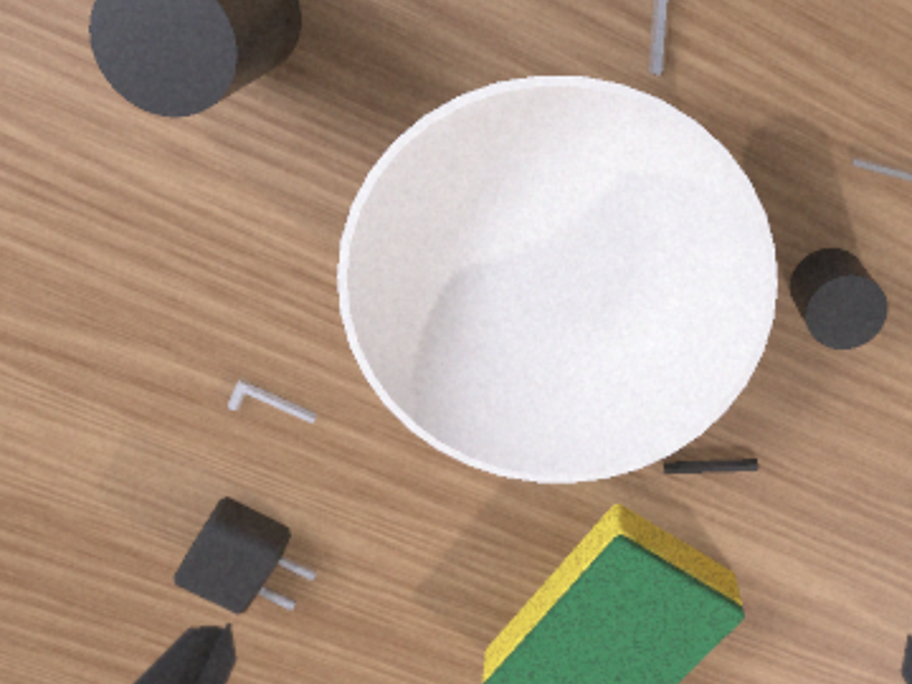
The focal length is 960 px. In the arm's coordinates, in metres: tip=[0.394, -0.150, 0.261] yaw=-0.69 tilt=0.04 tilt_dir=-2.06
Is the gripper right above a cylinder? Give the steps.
Cylinder: at (193, 29)
Where the gripper would land: (569, 224)
Gap right in the image ≈ -0.101 m
Gap up in the image ≈ 0.075 m
Image right, in the arm's axes = (cos(yaw), sin(yaw)) = (cos(-0.69), sin(-0.69)) = (0.771, -0.637)
Image up, in the arm's axes = (-sin(yaw), cos(yaw)) = (0.637, 0.771)
Move = gap right × image right + gap up × image up = -0.101 × (0.771, -0.637) + 0.075 × (0.637, 0.771) = (-0.030, 0.122) m
New position = tip + move = (0.394, -0.150) + (-0.030, 0.122) = (0.364, -0.028) m
Length of the move = √((-0.030)² + 0.122²) = 0.126 m
Lined up (within 0.02 m)? 0.126 ≥ 0.02, so no
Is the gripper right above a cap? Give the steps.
Cap: at (837, 300)
Where the gripper would land: (569, 224)
Gap right in the image ≈ 0.093 m
Gap up in the image ≈ -0.020 m
Image right, in the arm's axes = (cos(yaw), sin(yaw)) = (cos(-0.69), sin(-0.69)) = (0.771, -0.637)
Image up, in the arm's axes = (-sin(yaw), cos(yaw)) = (0.637, 0.771)
Move = gap right × image right + gap up × image up = 0.093 × (0.771, -0.637) + (-0.020) × (0.637, 0.771) = (0.059, -0.075) m
New position = tip + move = (0.394, -0.150) + (0.059, -0.075) = (0.453, -0.225) m
Length of the move = √(0.059² + (-0.075)²) = 0.095 m
Lined up (within 0.02 m)? 0.095 ≥ 0.02, so no
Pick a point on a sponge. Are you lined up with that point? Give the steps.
Sponge: at (611, 632)
Where the gripper would land: (569, 224)
Gap right in the image ≈ 0.019 m
Gap up in the image ≈ -0.167 m
Image right, in the arm's axes = (cos(yaw), sin(yaw)) = (cos(-0.69), sin(-0.69)) = (0.771, -0.637)
Image up, in the arm's axes = (-sin(yaw), cos(yaw)) = (0.637, 0.771)
Move = gap right × image right + gap up × image up = 0.019 × (0.771, -0.637) + (-0.167) × (0.637, 0.771) = (-0.092, -0.141) m
New position = tip + move = (0.394, -0.150) + (-0.092, -0.141) = (0.302, -0.291) m
Length of the move = √((-0.092)² + (-0.141)²) = 0.168 m
Lined up (within 0.02 m)? 0.168 ≥ 0.02, so no
